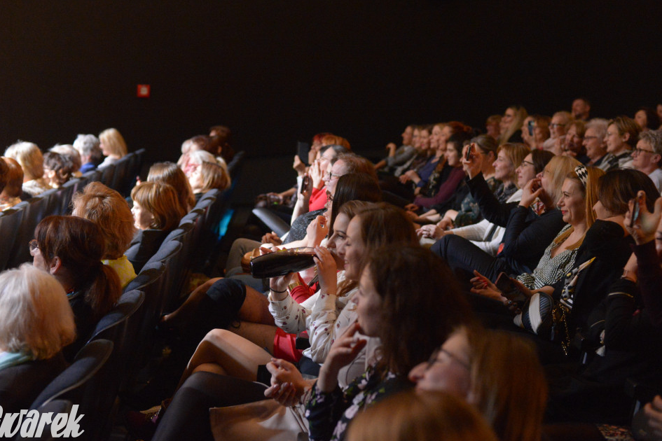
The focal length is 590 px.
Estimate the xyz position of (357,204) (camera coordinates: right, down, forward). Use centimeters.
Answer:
(9, -5, 199)

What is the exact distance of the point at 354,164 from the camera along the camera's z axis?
2.96m

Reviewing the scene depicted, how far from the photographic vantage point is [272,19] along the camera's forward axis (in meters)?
7.71

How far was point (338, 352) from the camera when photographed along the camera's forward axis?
1380mm

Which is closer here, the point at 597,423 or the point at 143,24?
the point at 597,423

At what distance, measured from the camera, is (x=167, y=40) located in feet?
25.0

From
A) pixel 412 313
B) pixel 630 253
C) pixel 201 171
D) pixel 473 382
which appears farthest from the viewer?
pixel 201 171

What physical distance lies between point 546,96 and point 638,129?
4219 mm

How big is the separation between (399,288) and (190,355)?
130 centimetres

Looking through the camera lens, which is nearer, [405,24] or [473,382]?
[473,382]

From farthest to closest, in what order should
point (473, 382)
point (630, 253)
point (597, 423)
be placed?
point (630, 253) → point (597, 423) → point (473, 382)

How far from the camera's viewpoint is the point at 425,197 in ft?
16.5

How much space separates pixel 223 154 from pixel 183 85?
6.59 ft

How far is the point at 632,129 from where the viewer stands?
4077 millimetres

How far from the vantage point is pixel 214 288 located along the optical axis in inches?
94.5

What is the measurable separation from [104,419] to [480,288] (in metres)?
1.49

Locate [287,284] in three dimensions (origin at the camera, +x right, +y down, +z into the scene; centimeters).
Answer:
(-15, 21, 197)

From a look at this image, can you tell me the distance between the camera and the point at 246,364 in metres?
1.98

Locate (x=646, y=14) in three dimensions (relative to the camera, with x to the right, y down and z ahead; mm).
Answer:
(4074, -2666, 7583)

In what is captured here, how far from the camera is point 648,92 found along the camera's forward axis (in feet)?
25.3

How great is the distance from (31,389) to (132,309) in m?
0.35

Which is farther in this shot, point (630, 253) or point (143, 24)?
point (143, 24)

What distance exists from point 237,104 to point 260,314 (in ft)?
19.3
